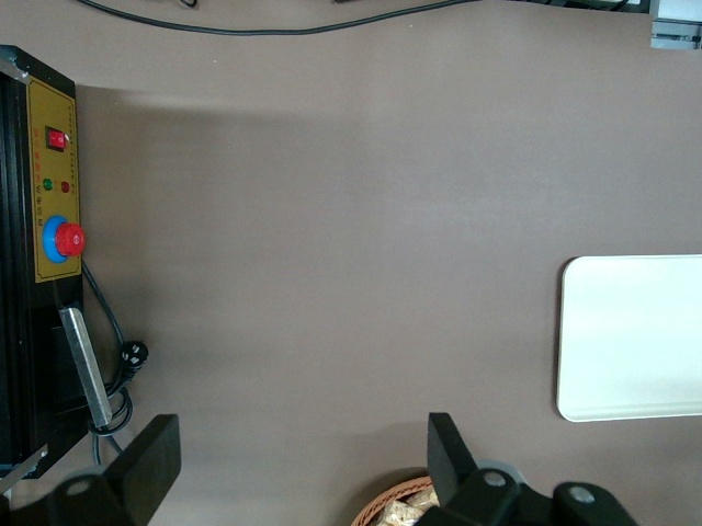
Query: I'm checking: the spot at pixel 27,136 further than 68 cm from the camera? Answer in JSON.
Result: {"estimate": false}
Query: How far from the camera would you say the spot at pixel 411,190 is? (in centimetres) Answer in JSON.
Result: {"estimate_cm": 59.5}
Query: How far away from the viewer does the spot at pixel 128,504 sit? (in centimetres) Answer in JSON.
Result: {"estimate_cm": 10.1}
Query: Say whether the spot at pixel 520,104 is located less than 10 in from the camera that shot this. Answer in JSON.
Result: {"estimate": false}
